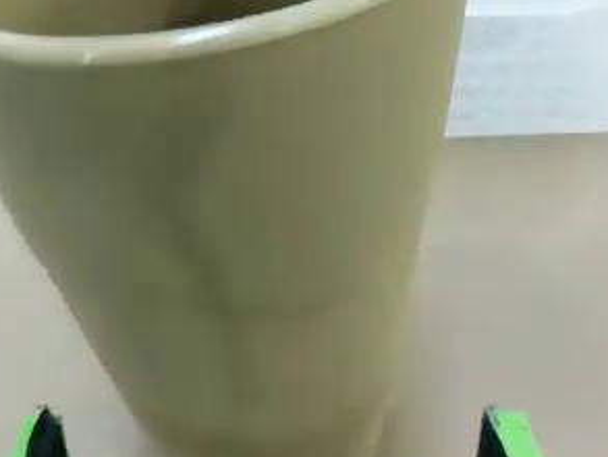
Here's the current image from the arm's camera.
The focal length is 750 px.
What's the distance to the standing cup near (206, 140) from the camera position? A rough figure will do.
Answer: ~8 centimetres
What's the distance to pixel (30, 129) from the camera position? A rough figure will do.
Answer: ~9 centimetres
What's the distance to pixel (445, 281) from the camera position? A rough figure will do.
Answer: ~25 centimetres
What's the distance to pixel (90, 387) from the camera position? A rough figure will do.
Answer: ~23 centimetres
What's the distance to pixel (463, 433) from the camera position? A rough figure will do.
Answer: ~21 centimetres
